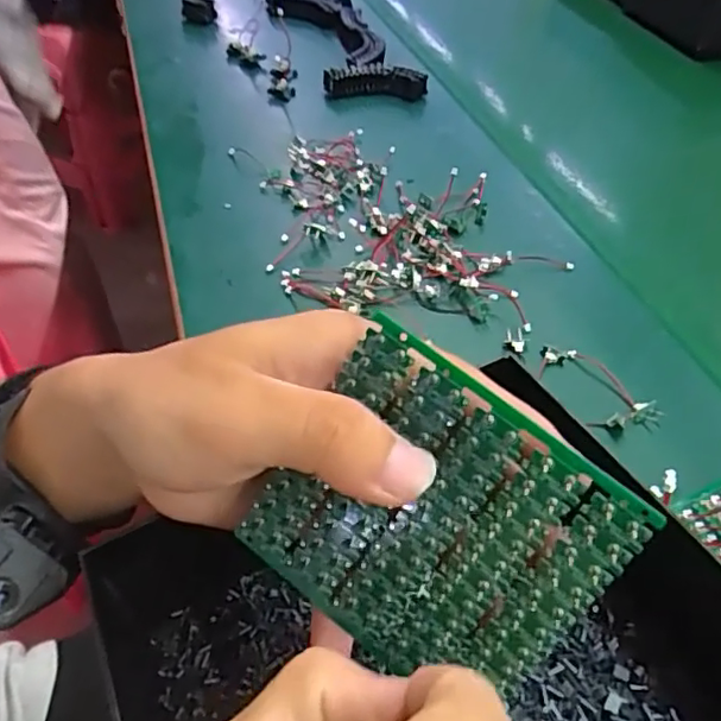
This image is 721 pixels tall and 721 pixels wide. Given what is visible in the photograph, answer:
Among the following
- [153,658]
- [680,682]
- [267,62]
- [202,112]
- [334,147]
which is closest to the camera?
[680,682]

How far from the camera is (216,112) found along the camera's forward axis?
24.89 inches

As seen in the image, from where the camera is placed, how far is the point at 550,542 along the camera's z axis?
0.562 ft

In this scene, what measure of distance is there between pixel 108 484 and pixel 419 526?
0.373 feet

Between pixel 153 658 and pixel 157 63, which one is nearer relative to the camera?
pixel 153 658

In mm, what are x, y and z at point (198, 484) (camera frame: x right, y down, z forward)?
(-46, 35, 188)

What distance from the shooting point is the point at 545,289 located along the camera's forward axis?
0.492m

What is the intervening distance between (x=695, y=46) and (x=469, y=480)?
3.182ft

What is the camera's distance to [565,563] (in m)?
0.170

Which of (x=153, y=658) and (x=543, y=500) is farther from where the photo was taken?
(x=153, y=658)

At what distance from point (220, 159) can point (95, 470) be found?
399mm

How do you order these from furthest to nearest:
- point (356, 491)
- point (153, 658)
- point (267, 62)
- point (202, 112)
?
point (267, 62) → point (202, 112) → point (153, 658) → point (356, 491)

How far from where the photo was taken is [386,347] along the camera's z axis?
18.0 cm

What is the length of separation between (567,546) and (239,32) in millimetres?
744

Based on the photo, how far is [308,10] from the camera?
2.642ft

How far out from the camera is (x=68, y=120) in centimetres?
160.2

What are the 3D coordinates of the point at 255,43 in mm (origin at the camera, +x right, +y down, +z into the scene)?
(-116, -353, 739)

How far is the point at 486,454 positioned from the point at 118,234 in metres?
1.750

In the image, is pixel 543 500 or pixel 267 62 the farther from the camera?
pixel 267 62

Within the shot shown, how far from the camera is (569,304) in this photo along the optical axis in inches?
19.59

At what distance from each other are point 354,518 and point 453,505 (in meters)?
0.029

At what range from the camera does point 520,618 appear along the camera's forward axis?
175mm

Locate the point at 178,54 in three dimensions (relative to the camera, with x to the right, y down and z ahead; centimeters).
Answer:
(-20.0, -33.8, 73.2)
